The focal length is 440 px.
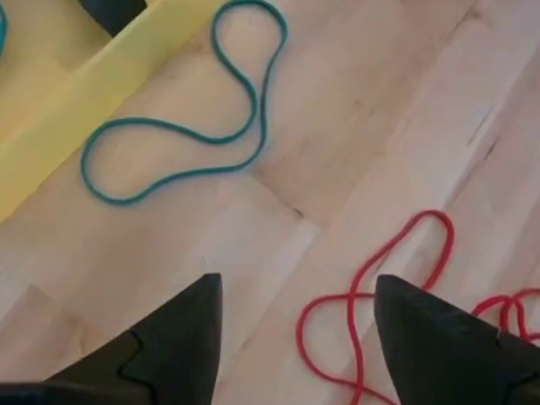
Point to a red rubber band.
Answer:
(367, 322)

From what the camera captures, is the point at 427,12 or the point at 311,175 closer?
the point at 311,175

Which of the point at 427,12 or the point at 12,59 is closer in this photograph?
the point at 12,59

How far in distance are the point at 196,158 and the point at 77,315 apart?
0.272 ft

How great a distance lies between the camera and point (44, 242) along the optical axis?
0.584 ft

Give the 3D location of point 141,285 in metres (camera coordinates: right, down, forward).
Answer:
(-0.054, 0.035, 0.185)

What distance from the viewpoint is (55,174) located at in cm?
18.3

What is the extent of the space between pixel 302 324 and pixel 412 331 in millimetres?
119

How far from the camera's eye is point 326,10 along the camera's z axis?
227 millimetres

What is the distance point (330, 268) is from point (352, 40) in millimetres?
116

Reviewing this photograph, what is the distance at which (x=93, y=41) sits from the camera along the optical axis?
7.64 inches

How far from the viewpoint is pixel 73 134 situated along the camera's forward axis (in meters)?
0.17

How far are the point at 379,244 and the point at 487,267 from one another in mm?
61

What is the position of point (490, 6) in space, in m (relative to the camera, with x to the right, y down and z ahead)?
(0.124, -0.110, 0.253)

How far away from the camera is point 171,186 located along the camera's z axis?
19.4cm

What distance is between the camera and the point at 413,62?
0.771 feet

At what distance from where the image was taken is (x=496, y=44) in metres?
0.25

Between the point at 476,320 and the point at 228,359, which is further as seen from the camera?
the point at 228,359
